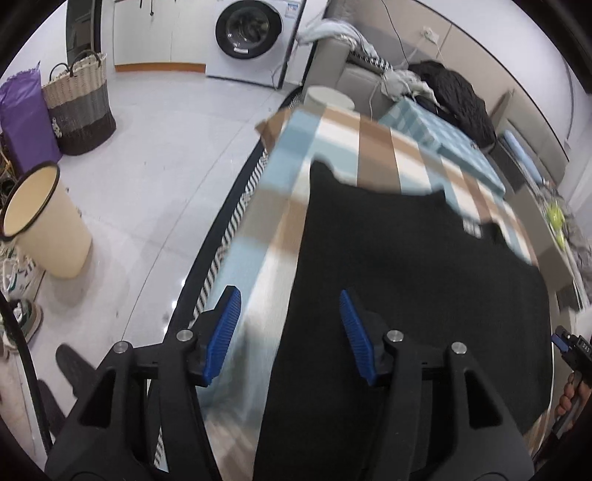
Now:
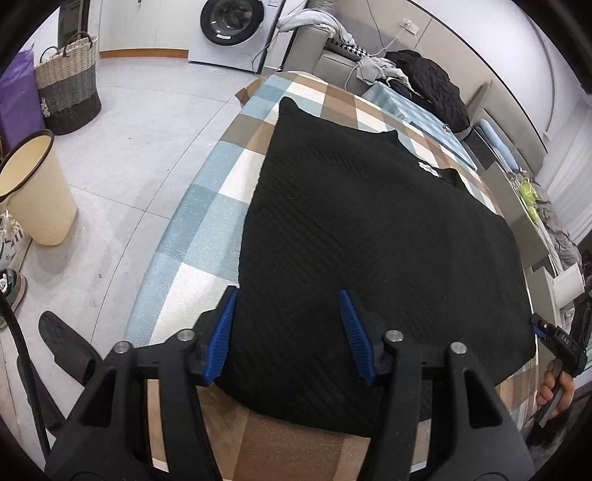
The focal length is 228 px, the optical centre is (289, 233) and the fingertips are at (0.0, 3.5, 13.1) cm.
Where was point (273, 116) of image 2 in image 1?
[303, 185]
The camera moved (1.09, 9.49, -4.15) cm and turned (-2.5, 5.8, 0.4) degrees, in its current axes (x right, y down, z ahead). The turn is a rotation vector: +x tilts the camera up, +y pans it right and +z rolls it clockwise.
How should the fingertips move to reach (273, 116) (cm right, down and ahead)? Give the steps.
Match in image 1: (303, 185)
Lens distortion: too large to triangulate
Depth ≈ 27.8 cm
Right of the camera ≈ -2.2 cm
Down from the camera ≈ -15.7 cm
From the fingertips = (right, down, depth) − fingertips = (-2.2, -15.7, 27.8) − (0.0, 3.5, 13.1) = (-2.2, -19.2, 14.7) cm
If I closed now, would that point be between the fingertips? no
